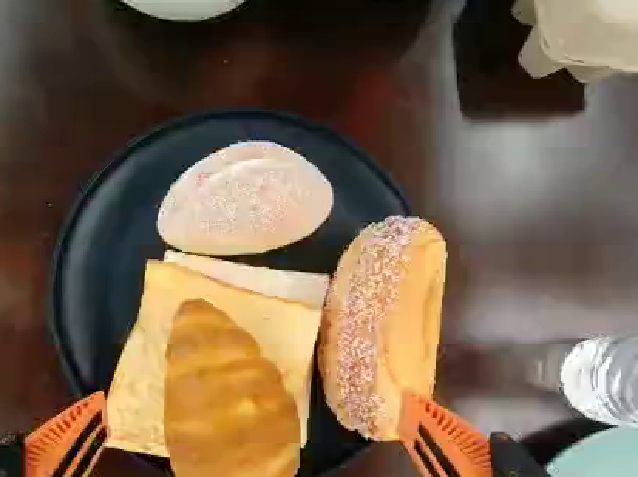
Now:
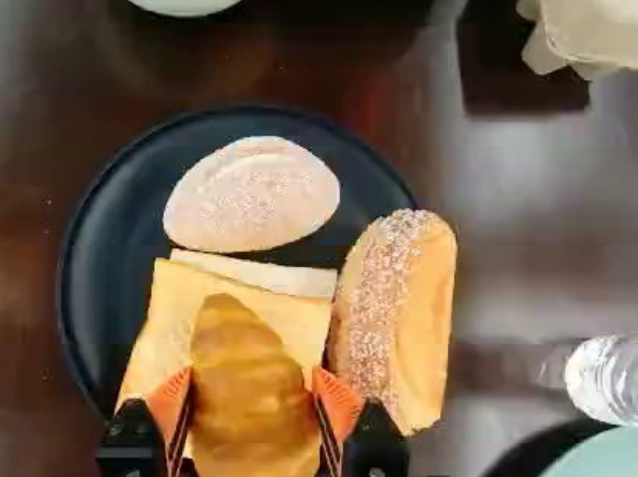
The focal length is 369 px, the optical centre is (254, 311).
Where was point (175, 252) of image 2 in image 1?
[168, 254]
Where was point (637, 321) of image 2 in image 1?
[633, 322]
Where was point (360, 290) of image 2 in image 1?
[350, 295]
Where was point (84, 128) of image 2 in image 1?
[83, 132]
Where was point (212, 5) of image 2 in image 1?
[210, 10]
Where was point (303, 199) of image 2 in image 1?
[295, 204]
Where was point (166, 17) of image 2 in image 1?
[164, 21]
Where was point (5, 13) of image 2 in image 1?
[6, 18]
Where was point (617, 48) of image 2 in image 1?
[611, 51]
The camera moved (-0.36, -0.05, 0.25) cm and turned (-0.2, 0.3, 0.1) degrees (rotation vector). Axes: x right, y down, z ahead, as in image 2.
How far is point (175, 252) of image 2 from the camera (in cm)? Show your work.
Same point in image 1: (168, 254)
Lens distortion: small
With the camera's turn undone = (168, 254) rotated by (0.2, -0.3, -0.1) degrees = (166, 253)
Shift in x = 166 − 175 = -9 px, too small to triangulate
Depth ≈ 23.2 cm
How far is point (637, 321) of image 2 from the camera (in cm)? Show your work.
Same point in image 1: (633, 322)
Lens distortion: too large to triangulate
Depth ≈ 28.7 cm
